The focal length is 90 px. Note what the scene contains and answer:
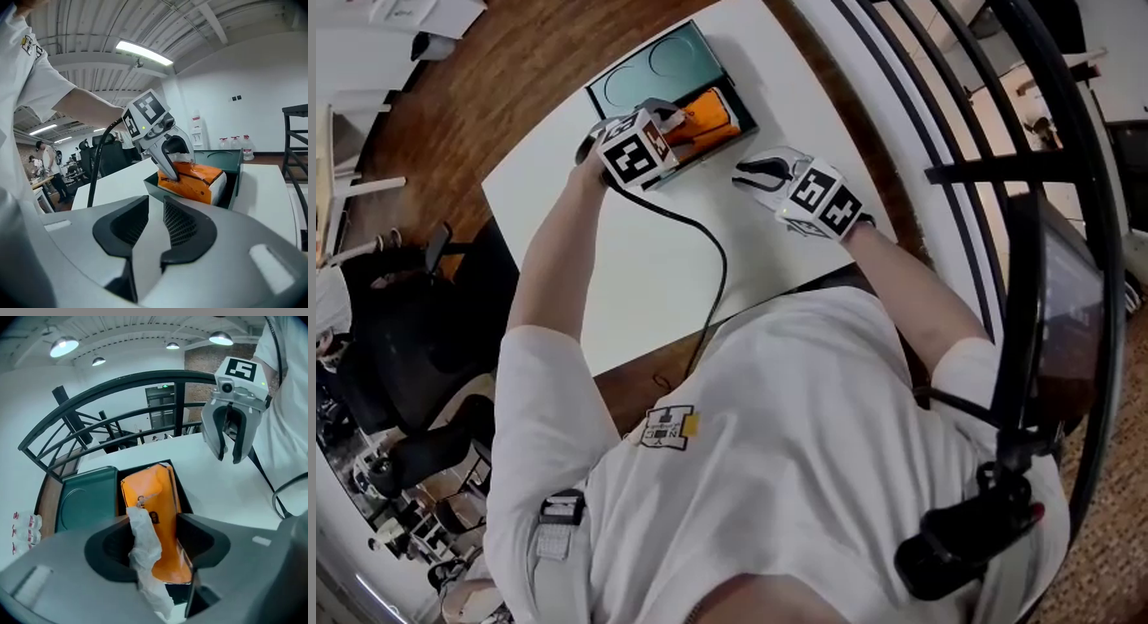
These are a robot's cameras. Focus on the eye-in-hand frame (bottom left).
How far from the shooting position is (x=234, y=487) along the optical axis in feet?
0.668

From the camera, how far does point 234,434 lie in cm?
15.6

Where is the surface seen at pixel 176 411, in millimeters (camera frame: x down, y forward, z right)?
(-416, 564, 157)

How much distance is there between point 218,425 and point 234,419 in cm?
6.0

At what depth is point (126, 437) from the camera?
68.2 centimetres

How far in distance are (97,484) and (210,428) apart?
0.231 metres

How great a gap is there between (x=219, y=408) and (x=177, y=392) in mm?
512

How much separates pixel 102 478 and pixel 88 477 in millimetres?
35

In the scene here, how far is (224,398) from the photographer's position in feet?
0.362

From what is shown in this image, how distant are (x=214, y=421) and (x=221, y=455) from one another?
6.0cm

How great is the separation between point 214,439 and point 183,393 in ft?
1.890

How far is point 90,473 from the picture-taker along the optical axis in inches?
6.71

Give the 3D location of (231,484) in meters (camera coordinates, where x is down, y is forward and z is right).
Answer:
(0.043, 0.208, 0.222)

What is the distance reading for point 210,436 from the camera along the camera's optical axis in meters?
0.122

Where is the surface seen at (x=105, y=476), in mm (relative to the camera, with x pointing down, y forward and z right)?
(13, 174, -101)

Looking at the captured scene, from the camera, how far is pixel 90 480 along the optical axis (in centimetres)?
17.2

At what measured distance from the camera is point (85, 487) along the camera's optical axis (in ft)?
0.547

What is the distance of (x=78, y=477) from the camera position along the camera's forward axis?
171 mm
